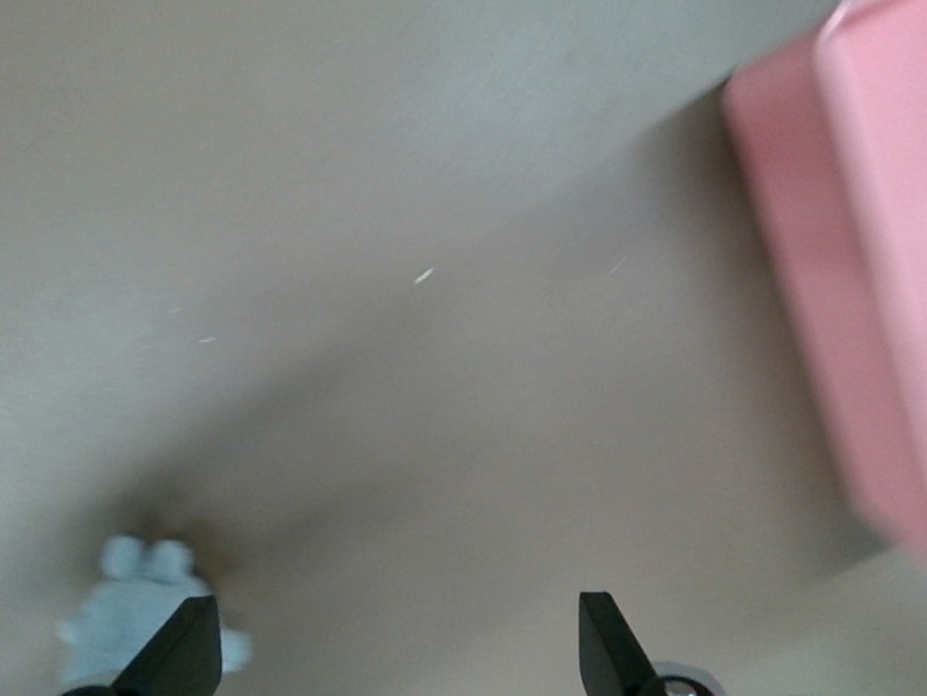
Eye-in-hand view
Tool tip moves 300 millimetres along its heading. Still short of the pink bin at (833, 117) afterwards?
no
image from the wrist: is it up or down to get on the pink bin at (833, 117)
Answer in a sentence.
It's up.
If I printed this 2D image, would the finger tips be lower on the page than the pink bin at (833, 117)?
Yes.
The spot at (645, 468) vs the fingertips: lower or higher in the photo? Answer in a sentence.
The spot at (645, 468) is higher in the photo.
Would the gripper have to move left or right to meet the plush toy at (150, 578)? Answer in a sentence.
It's left for the plush toy at (150, 578).
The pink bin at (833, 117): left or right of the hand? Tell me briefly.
Easy: right.
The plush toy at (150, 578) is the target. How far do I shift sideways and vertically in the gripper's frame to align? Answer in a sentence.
It's 167 millimetres left and 87 millimetres down.
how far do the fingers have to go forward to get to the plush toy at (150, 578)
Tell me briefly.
Around 205 millimetres to go.
